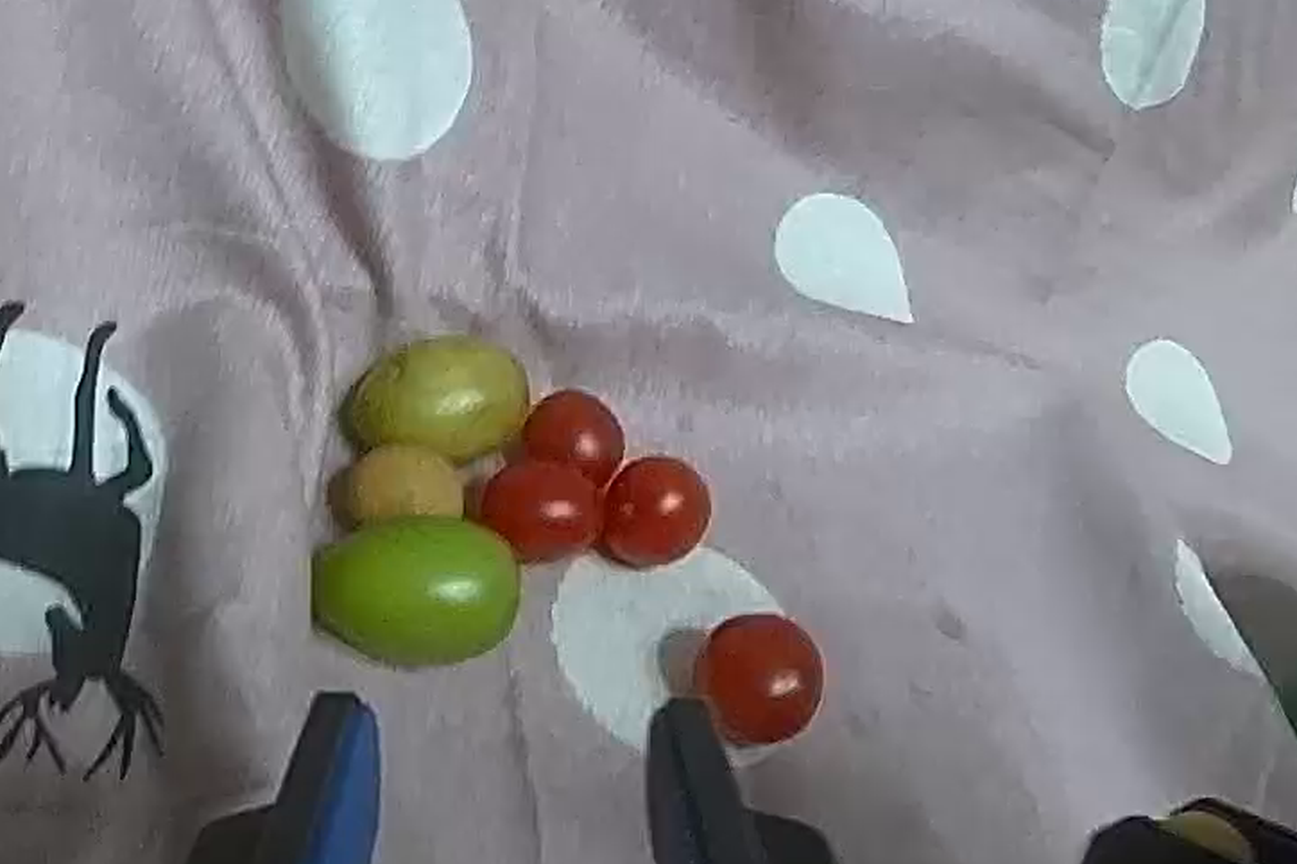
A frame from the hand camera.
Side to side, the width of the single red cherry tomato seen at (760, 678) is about 3.1 centimetres.
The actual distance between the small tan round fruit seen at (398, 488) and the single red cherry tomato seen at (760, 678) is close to 9.4 centimetres.
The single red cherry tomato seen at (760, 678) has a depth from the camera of 24.3 centimetres.
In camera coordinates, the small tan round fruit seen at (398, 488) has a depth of 25.3 centimetres.
